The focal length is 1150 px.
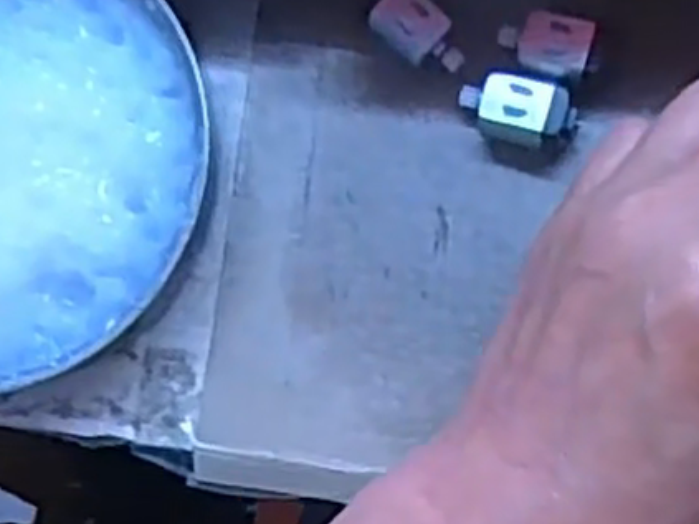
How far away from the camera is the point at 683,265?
0.222 metres

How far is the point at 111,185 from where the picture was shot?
343 mm

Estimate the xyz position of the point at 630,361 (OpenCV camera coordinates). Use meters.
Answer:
(0.057, 0.020, 0.228)

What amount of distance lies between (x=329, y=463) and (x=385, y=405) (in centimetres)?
2.4

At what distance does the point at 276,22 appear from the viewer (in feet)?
1.196

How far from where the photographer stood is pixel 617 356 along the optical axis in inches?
9.06

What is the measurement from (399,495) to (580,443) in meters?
0.048

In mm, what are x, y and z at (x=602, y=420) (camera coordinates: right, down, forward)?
(53, 33, 233)

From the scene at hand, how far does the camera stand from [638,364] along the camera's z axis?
227mm

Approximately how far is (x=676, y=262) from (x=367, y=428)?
135mm

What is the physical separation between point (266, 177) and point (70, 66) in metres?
0.063

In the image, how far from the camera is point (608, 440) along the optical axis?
0.232 meters

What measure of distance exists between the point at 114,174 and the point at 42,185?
0.79 inches

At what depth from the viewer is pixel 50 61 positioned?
0.348m

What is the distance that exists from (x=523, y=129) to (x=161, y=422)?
0.138m

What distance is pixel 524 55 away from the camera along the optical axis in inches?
13.01

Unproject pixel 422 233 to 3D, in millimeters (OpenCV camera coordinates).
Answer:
(22, -8, 343)

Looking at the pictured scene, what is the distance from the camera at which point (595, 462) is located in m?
0.234
